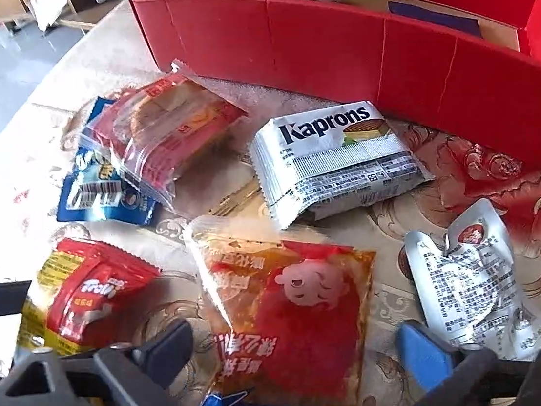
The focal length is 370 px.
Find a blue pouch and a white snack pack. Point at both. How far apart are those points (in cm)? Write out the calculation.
Blue pouch: pixel (94, 194), depth ≈ 18.4 cm
White snack pack: pixel (330, 160), depth ≈ 16.9 cm
Offset across the image ≈ 13.1 cm
Depth offset = 18.4 - 16.9 = 1.5 cm
Distance = sqrt(offset across the image^2 + depth offset^2) = sqrt(13.1^2 + 1.5^2) = 13.2 cm
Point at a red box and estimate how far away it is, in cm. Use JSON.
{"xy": [526, 103], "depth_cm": 14.7}
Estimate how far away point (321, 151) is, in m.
0.17
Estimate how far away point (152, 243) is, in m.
0.18
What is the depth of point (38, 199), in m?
0.20
